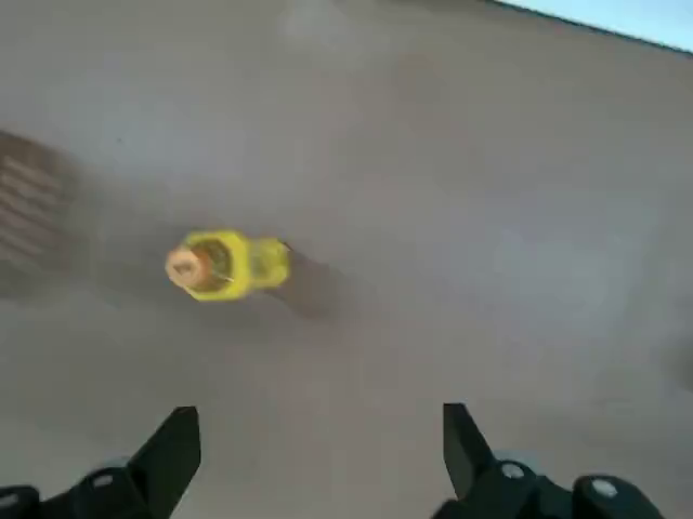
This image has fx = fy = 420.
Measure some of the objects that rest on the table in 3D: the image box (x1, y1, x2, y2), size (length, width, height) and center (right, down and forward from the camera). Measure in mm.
- yellow toy figure: [166, 230, 290, 302]; [59, 55, 207]; [-103, 4, 424] mm

